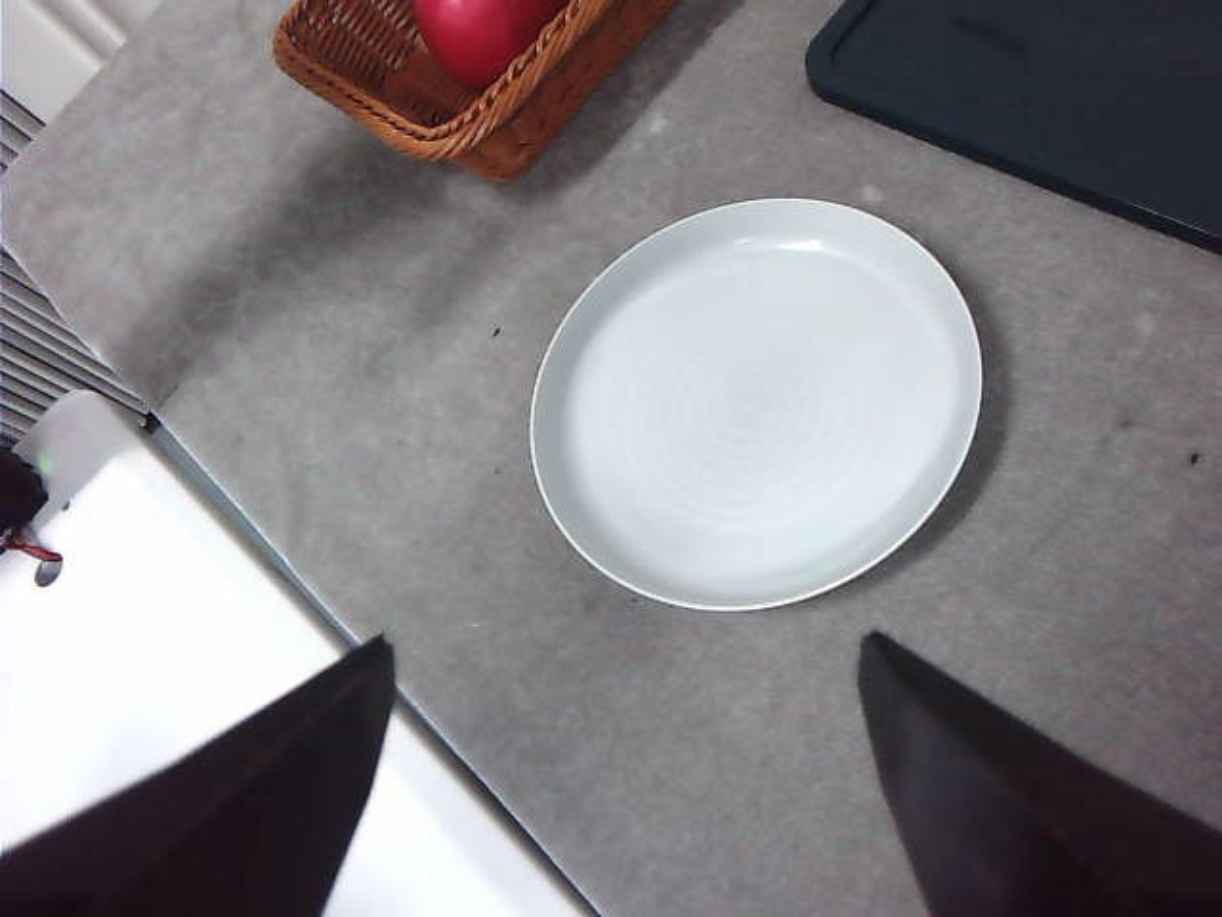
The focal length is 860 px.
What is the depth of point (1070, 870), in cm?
7.4
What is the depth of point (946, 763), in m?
0.095
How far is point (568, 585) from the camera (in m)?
0.365
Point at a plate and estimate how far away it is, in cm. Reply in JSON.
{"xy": [755, 402], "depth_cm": 36.3}
